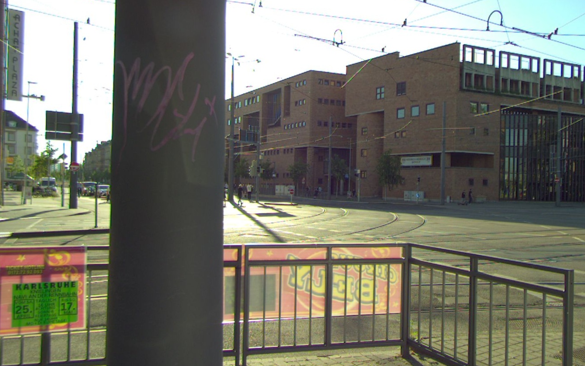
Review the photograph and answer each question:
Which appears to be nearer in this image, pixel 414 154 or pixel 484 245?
pixel 484 245

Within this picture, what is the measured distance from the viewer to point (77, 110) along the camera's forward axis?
29128 mm

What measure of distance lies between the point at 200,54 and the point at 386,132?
65.5 m

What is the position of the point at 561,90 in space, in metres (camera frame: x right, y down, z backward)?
(42.21, -13.88, -67.29)

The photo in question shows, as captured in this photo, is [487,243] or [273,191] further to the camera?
[273,191]

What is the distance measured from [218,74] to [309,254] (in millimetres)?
7910

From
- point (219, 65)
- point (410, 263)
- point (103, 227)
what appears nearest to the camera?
point (219, 65)

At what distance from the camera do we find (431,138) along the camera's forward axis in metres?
59.0

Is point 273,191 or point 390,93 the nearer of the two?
point 273,191

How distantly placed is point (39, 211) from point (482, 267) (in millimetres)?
21358

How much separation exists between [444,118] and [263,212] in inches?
1659

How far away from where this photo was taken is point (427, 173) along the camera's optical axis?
59442 mm

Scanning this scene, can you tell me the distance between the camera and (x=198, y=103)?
1.80 metres

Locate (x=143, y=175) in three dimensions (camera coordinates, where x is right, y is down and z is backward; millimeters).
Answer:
(-561, -27, -1658)

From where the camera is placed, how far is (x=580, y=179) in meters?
60.7

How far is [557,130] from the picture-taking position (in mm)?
52369

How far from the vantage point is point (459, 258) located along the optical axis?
9.25 m

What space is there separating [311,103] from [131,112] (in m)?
76.0

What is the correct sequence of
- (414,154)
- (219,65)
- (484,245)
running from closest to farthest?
(219,65) < (484,245) < (414,154)

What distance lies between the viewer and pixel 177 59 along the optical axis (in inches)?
68.3

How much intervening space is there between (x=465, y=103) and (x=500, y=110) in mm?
8033

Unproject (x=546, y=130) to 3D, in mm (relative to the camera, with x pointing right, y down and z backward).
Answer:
(35132, -6943, -59364)

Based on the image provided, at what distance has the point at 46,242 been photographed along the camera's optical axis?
10.7 metres
